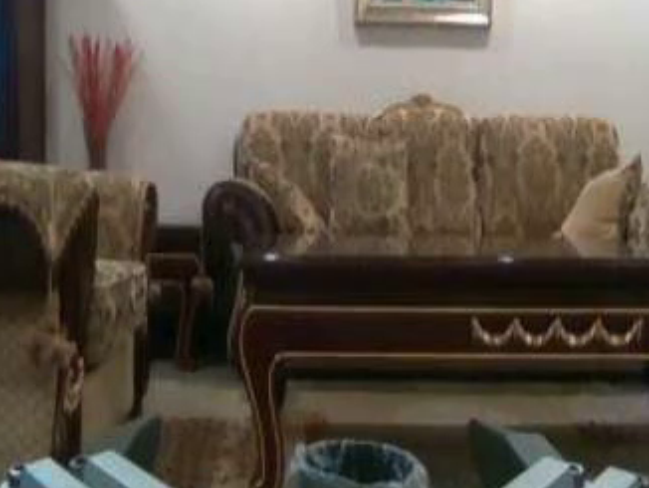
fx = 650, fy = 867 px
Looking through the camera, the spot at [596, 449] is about 2.13 m away.
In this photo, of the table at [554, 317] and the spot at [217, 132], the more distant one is the spot at [217, 132].
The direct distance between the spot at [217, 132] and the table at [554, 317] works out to 2.35 m.
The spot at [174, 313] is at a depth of 2.84 m.
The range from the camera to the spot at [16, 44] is 3.20 m.
